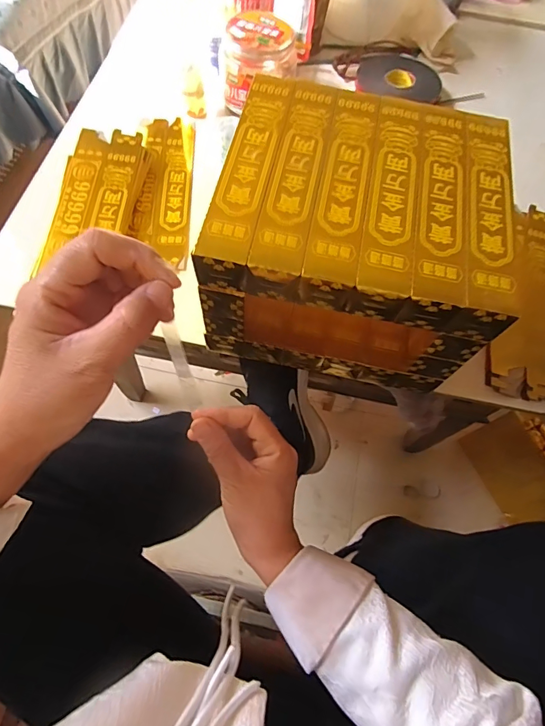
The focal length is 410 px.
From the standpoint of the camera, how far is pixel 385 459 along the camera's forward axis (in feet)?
3.158

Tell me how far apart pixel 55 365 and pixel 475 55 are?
0.925 metres

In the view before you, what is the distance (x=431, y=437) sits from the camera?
85.5 centimetres

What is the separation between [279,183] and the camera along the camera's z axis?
0.354 metres

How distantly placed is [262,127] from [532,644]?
2.191 feet

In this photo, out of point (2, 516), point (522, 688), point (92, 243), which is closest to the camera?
point (92, 243)

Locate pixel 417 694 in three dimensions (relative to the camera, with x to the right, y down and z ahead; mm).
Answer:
(101, 230, 286)

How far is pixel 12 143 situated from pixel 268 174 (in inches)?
40.76

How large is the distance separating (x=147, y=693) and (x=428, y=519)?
32.14 inches

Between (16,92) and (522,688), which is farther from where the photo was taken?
(16,92)

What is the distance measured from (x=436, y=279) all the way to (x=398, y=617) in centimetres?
26.3

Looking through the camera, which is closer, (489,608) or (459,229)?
(459,229)

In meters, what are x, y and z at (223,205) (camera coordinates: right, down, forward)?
(-0.041, -0.129, 0.338)

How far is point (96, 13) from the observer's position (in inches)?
48.70

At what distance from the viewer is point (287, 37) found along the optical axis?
22.79 inches

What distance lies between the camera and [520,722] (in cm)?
27.3

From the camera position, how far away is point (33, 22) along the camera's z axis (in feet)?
3.339

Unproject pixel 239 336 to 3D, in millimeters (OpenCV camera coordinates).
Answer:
(-34, -27, 424)

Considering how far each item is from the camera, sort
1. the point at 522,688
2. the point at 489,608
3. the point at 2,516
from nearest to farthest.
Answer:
the point at 2,516 < the point at 522,688 < the point at 489,608

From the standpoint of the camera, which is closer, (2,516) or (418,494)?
(2,516)

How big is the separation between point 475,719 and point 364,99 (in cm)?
51.8

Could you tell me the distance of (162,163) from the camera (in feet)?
1.945

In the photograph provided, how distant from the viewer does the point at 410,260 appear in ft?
1.075
